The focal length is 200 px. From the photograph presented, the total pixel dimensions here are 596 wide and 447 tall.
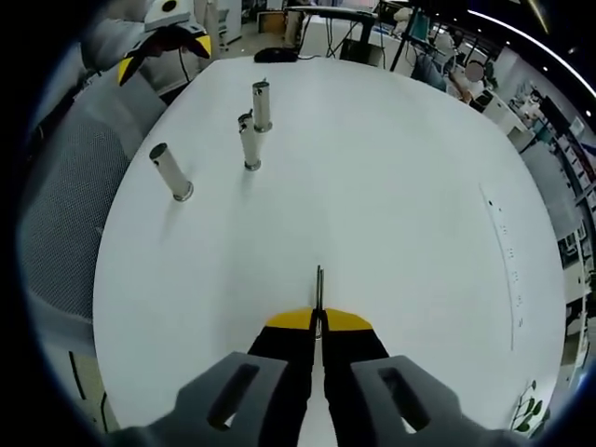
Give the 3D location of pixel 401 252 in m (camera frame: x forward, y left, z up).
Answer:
(0.179, -0.091, -0.027)

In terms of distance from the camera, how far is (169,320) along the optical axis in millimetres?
126

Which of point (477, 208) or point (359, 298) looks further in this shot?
point (477, 208)

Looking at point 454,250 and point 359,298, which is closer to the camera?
point 359,298

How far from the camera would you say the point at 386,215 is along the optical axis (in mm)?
195

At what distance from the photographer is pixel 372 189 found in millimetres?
207

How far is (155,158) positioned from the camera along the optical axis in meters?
0.12

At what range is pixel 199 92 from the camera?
0.902ft

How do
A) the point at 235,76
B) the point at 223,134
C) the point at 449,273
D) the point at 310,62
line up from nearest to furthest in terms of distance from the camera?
1. the point at 449,273
2. the point at 223,134
3. the point at 235,76
4. the point at 310,62

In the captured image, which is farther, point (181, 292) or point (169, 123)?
point (169, 123)

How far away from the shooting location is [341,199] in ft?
0.64

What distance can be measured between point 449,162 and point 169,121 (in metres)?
0.47

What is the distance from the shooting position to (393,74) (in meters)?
0.42

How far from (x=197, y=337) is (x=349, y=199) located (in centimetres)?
19.3

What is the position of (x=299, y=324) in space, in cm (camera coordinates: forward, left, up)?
(8.8, 0.5, -4.9)

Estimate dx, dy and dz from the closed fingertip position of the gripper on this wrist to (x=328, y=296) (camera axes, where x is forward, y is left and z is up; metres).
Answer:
(0.029, -0.011, 0.003)

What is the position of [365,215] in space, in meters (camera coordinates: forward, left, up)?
(0.192, -0.056, 0.010)

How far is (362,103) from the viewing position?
293mm

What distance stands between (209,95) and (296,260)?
0.33m

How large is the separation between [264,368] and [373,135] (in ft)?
0.94

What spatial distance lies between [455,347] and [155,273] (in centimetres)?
31.7

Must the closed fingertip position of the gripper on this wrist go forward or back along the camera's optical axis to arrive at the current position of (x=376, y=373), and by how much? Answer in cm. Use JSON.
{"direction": "back", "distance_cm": 7.9}

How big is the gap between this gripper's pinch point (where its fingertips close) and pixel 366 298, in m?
0.06

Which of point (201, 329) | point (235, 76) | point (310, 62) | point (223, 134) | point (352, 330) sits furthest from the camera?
point (310, 62)

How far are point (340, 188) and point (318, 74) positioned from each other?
313 mm

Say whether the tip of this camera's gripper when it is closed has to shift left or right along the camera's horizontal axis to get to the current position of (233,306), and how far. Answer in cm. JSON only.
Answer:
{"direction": "left", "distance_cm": 6.6}

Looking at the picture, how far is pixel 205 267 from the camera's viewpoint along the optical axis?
15.1 centimetres
